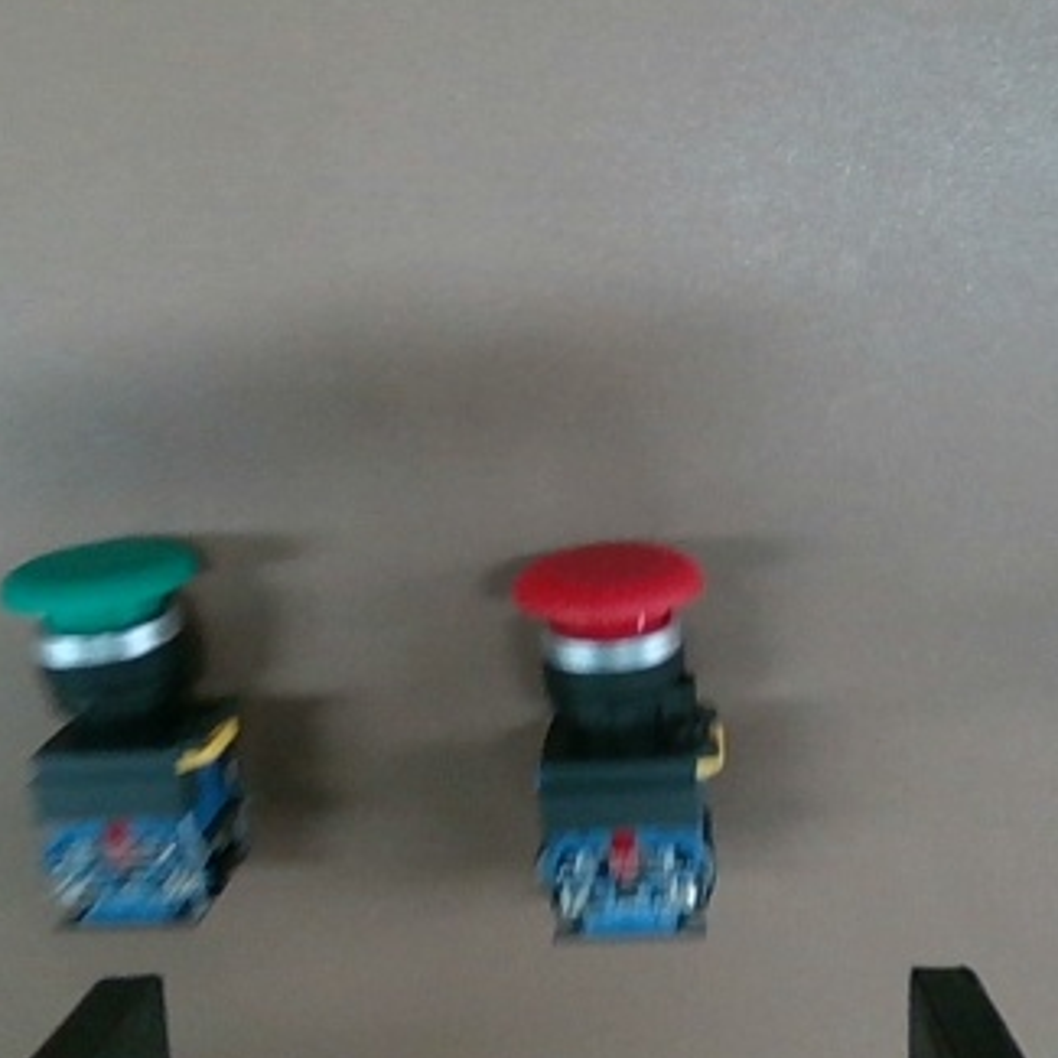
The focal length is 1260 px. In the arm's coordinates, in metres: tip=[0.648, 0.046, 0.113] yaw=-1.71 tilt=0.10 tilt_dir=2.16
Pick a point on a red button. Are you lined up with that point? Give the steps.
Red button: pixel (623, 730)
Where the gripper would land: (599, 745)
Error right in the image ≈ 0.006 m
Error up in the image ≈ 0.003 m
Image right, in the arm's axes = (cos(yaw), sin(yaw)) = (cos(-1.71), sin(-1.71)) = (-0.139, -0.990)
Image up, in the arm's axes = (-sin(yaw), cos(yaw)) = (0.990, -0.139)
Move = error right × image right + error up × image up = 0.006 × (-0.139, -0.990) + 0.003 × (0.990, -0.139) = (0.002, -0.006) m
New position = tip + move = (0.648, 0.046) + (0.002, -0.006) = (0.650, 0.040) m
Length of the move = √(0.002² + (-0.006)²) = 0.006 m
Lined up (within 0.02 m)? 0.006 < 0.02, so yes
